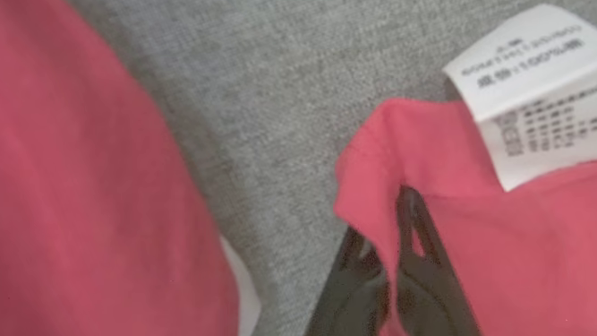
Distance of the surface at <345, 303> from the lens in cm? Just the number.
7.3
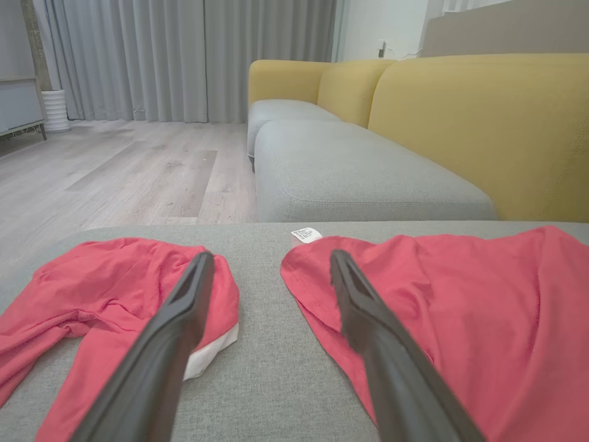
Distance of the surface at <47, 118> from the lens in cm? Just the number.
256.6
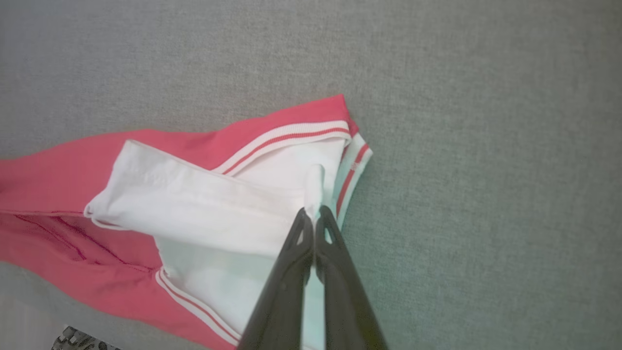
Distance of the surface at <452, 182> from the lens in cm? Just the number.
15.8
